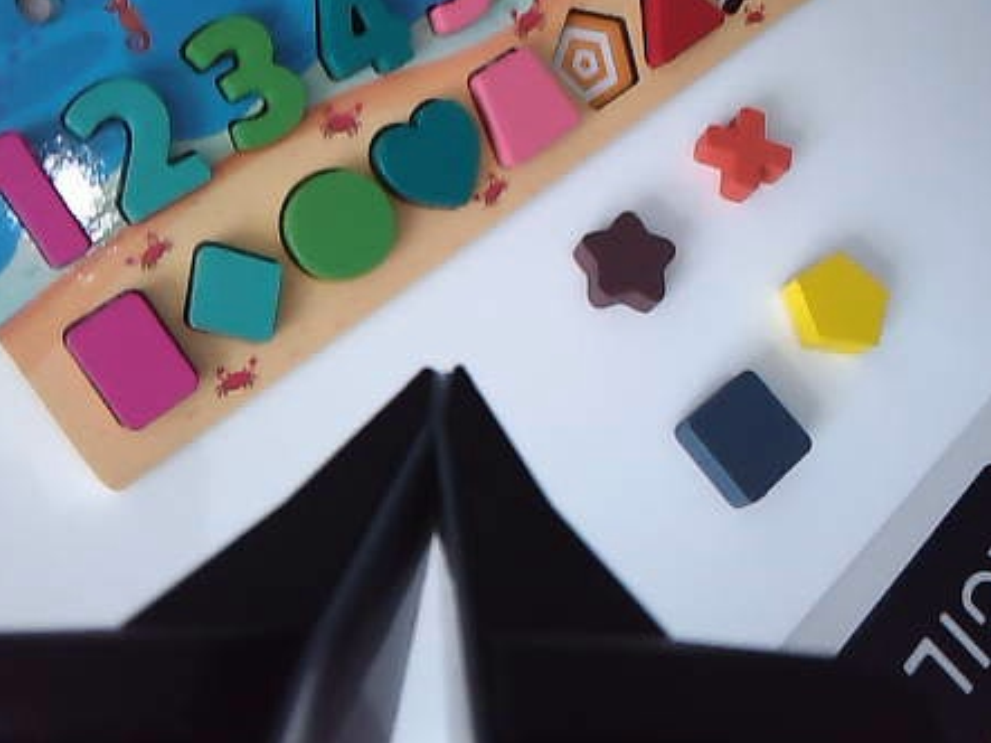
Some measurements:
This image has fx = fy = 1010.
Q: how far away is the yellow pentagon at pixel column 837, row 303 from the camera in this shot
A: It's roughly 363 millimetres from the lens.
Q: Is the yellow pentagon at pixel column 837, row 303 left or right of the robot hand?
A: My answer: right.
